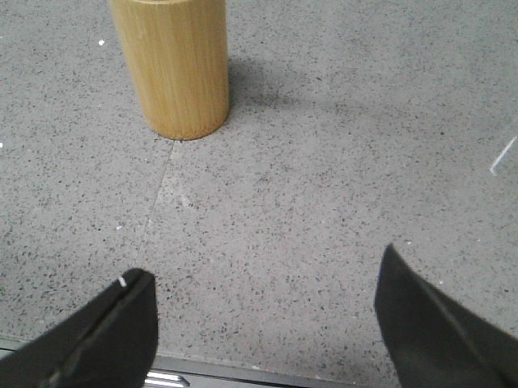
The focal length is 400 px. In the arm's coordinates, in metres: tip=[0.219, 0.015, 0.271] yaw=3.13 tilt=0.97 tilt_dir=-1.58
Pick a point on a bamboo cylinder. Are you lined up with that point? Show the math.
Bamboo cylinder: at (173, 40)
Going straight down, the gripper lands at: (268, 386)
Offset right in the image ≈ -0.059 m
Offset up in the image ≈ 0.194 m
Image right, in the arm's axes = (cos(yaw), sin(yaw)) = (cos(3.13), sin(3.13)) = (-1.000, 0.012)
Image up, in the arm's axes = (-sin(yaw), cos(yaw)) = (-0.012, -1.000)
Move = offset right * image right + offset up * image up = -0.059 * (-1.000, 0.012) + 0.194 * (-0.012, -1.000) = (0.057, -0.195) m
Goal = tip + move = (0.219, 0.015) + (0.057, -0.195) = (0.276, -0.180) m
Length of the move = sqrt(0.057^2 + (-0.195)^2) = 0.203 m
Lined up (within 0.02 m)? 0.203 >= 0.02, so no
